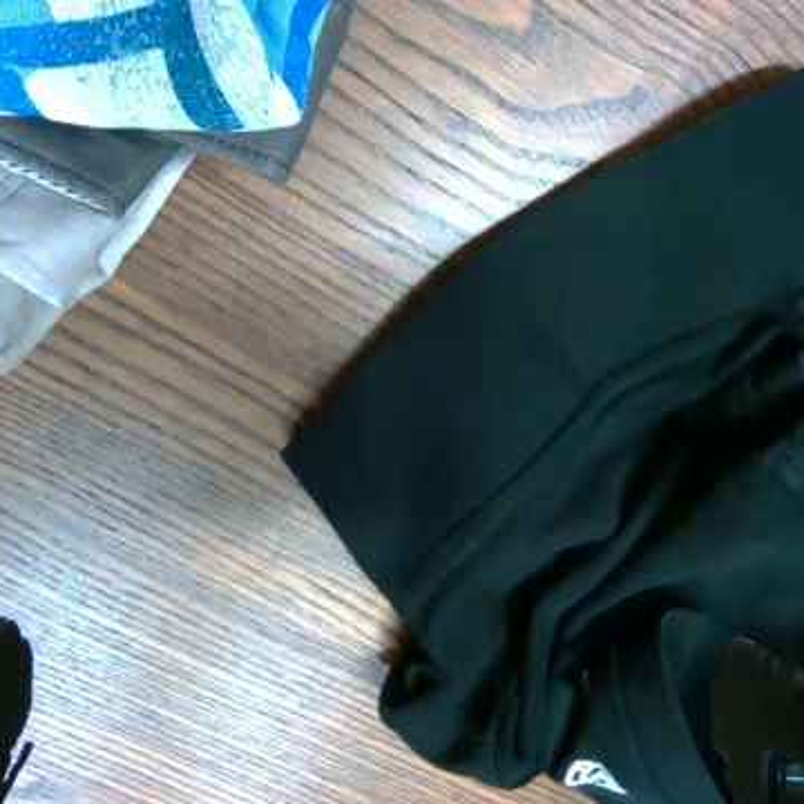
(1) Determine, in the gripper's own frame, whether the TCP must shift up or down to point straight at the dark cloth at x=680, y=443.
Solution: For pointing at the dark cloth at x=680, y=443, the required vertical shift in the tool frame is down.
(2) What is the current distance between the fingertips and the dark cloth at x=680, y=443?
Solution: The dark cloth at x=680, y=443 lies roughly 150 millimeters from the fingertips.
